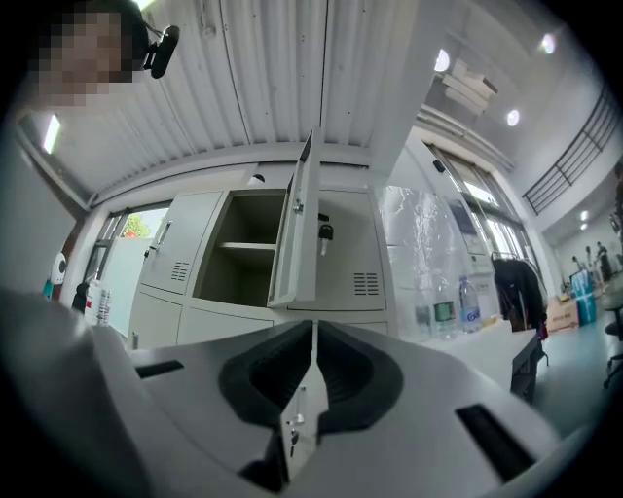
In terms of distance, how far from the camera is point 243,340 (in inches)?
2.64

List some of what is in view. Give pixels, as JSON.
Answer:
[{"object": "locker door", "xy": [304, 225]}]

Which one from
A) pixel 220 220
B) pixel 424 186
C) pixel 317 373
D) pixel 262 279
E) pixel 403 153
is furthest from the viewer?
pixel 403 153

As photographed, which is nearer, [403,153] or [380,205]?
[380,205]

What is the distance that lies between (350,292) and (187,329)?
0.476 m

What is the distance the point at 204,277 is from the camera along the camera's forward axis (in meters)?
0.412

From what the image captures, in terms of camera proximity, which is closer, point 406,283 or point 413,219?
point 406,283

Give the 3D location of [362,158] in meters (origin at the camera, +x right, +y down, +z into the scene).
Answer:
(0.468, -0.878, 1.248)

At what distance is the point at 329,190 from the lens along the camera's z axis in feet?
1.755

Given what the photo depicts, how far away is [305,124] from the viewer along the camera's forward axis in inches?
44.39

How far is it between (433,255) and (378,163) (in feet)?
3.723

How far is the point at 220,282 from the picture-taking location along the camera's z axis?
0.506 meters

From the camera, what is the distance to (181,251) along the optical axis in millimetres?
414

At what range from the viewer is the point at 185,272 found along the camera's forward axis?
1.254ft

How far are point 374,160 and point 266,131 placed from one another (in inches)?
42.39

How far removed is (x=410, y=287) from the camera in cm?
40.2

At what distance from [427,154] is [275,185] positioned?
2479 millimetres

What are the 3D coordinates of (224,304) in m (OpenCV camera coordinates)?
(-0.243, 0.152, 0.350)
